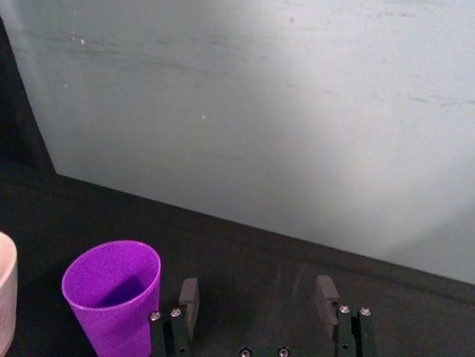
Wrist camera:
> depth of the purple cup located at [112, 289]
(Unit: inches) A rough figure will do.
I'd estimate 9 inches.
